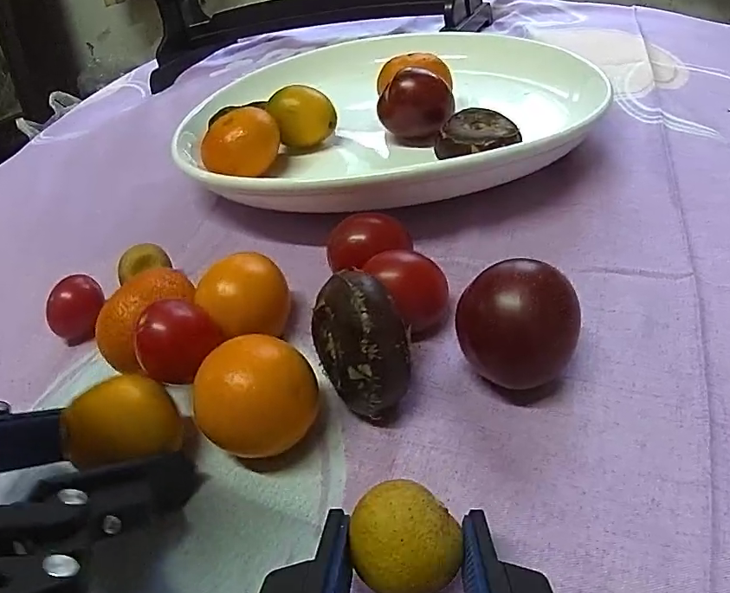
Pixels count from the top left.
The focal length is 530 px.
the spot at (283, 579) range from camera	9.0 centimeters.
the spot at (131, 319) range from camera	17.8 centimeters.
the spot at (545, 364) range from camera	14.5 centimeters.
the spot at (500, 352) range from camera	14.7 centimeters.
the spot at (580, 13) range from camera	46.4 centimeters.
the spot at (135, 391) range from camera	15.0 centimeters.
